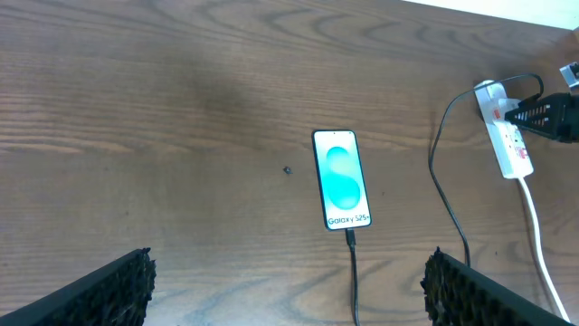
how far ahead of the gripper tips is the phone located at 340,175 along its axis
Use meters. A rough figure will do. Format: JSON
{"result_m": 0.34}

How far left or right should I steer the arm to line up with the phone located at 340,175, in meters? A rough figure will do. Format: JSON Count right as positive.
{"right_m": 0.08}

